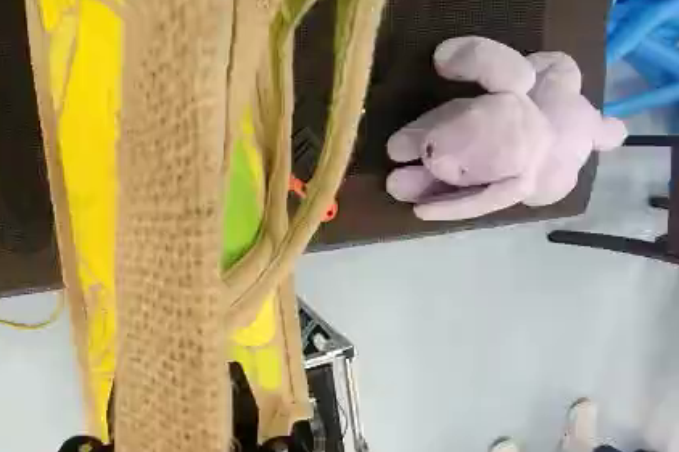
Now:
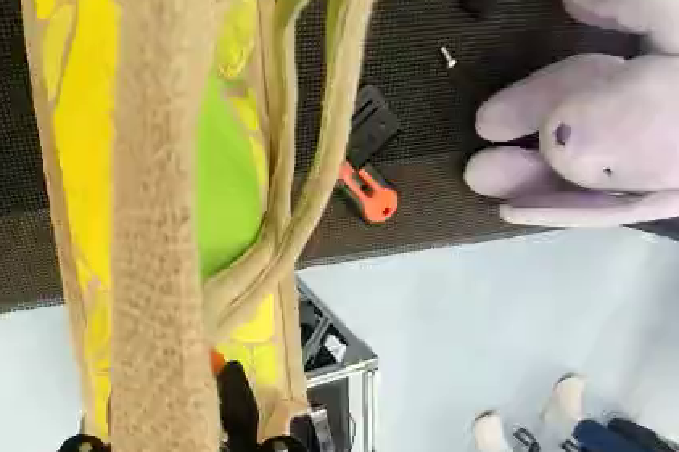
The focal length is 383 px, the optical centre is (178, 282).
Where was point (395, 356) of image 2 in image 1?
[398, 377]
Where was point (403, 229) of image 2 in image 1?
[346, 226]
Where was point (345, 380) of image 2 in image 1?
[328, 366]
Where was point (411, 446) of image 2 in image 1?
out of view
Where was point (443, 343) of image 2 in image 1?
[444, 364]
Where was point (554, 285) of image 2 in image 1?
[547, 308]
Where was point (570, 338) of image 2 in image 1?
[574, 362]
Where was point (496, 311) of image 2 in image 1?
[493, 333]
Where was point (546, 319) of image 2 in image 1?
[545, 342]
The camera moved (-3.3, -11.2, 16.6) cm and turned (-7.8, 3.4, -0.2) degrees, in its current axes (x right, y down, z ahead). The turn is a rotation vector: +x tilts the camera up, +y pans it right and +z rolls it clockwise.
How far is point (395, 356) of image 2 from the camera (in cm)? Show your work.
In image 1: (398, 377)
Lens distortion: small
With the camera's turn undone = (398, 377) rotated by (7.8, -3.4, 0.2) degrees = (364, 322)
Disparity in y = 322 − 356 = -34 px
Pixels from centre = 322 − 282 = 40 px
Depth = (focal length × move down − pixels from centre × move ahead) ÷ disparity = (383 × (-11.2) − 40 × 16.6) ÷ (-34) = (-4289.6 − 664) ÷ (-34) = -4953.6 ÷ (-34) = 145.7 cm
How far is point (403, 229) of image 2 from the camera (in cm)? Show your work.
In image 1: (346, 226)
Lens distortion: small
With the camera's turn undone = (346, 226) rotated by (7.8, -3.4, 0.2) degrees = (324, 174)
Disparity in x = 324 − 403 = -79 px
Pixels from centre = 324 − 178 = 146 px
Depth = (focal length × move right − pixels from centre × move ahead) ÷ disparity = (383 × (-3.3) − 146 × 16.6) ÷ (-79) = (-1263.9 − 2423.6) ÷ (-79) = -3687.5 ÷ (-79) = 46.7 cm
